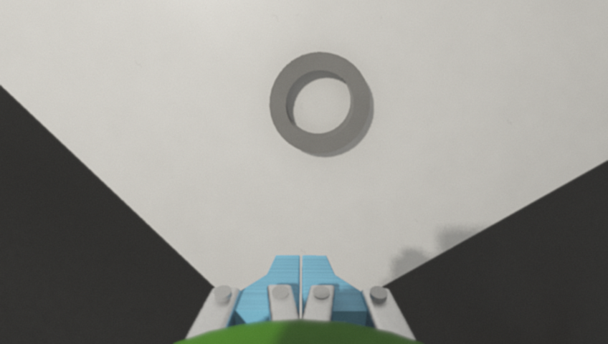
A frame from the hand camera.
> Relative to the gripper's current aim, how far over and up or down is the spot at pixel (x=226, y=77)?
left 8.7cm, up 3.4cm
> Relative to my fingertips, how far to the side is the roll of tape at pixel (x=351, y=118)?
right 5.6cm
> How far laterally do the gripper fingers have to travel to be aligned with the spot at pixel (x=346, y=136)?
right 5.1cm
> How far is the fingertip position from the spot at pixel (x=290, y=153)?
approximately 30.1cm
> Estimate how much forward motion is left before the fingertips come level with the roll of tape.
approximately 27.3cm
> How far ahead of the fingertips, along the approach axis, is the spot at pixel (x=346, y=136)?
approximately 27.2cm
